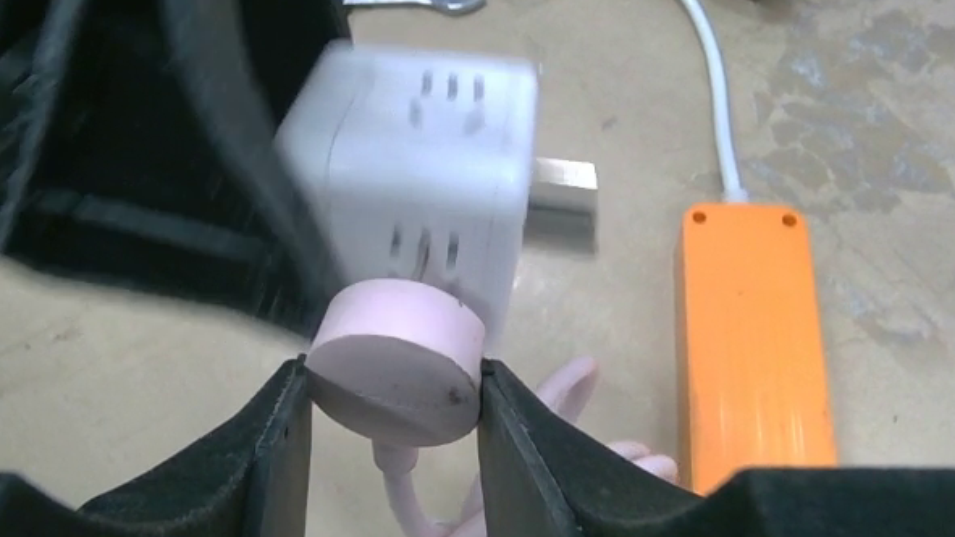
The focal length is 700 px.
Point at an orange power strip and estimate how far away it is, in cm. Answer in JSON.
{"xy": [748, 330], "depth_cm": 27.5}
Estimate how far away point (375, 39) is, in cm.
43.0
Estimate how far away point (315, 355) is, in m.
0.131
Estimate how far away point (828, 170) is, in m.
0.338
